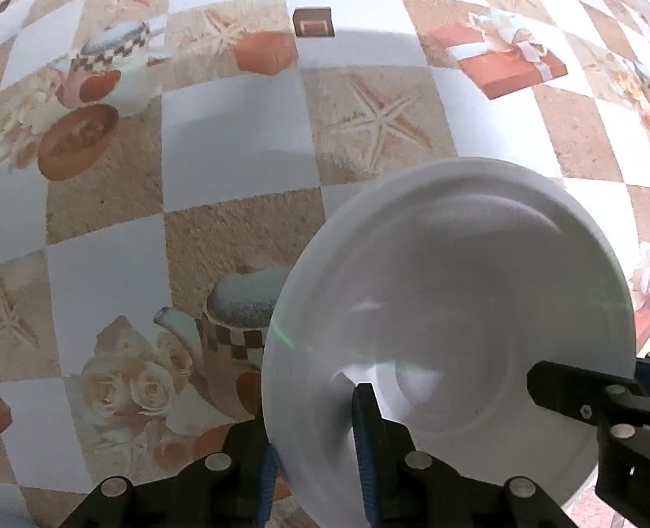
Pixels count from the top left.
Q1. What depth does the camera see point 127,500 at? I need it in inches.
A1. Approximately 2.3 in.

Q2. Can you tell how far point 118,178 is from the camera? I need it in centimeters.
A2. The depth is 15.6 cm.

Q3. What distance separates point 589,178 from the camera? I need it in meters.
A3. It's roughly 0.172 m from the lens.

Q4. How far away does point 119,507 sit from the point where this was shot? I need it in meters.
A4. About 0.054 m from the camera.

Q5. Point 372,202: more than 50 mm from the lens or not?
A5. Yes

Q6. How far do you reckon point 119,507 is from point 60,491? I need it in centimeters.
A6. Around 16.5 cm, point to point.

